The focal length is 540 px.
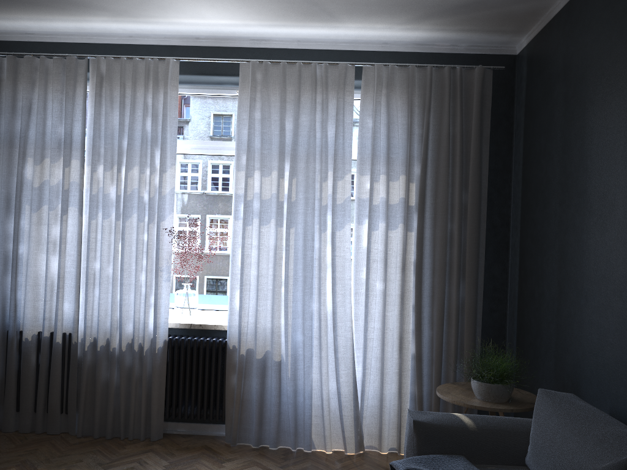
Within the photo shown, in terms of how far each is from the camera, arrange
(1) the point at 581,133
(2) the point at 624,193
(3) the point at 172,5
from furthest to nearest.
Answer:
(3) the point at 172,5 → (1) the point at 581,133 → (2) the point at 624,193

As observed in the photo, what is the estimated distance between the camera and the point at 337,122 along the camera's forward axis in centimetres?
388

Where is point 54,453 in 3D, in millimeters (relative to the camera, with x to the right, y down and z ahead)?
(-1723, 1400, 3615)

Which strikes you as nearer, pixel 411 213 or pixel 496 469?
pixel 496 469

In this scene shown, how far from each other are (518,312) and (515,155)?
1.16 metres

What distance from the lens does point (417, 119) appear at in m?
3.91

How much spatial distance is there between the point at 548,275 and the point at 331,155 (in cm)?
167

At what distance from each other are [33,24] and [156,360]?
2.62 meters

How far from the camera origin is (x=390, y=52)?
13.4ft

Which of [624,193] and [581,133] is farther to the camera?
[581,133]

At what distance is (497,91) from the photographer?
4069 millimetres

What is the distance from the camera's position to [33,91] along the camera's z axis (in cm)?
403

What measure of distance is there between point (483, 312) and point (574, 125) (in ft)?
5.11

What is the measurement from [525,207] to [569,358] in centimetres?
118

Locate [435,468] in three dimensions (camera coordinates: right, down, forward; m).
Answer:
(0.57, 1.04, 2.52)

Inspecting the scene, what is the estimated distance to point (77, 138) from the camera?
4020 millimetres

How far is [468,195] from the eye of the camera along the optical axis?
390cm

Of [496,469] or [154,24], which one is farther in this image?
[154,24]

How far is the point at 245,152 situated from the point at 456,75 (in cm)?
162

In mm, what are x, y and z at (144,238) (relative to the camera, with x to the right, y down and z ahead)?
(-1229, -39, 3954)

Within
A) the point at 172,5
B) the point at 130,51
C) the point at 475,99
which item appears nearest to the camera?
the point at 172,5

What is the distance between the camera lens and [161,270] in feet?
12.9

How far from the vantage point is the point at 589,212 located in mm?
2828
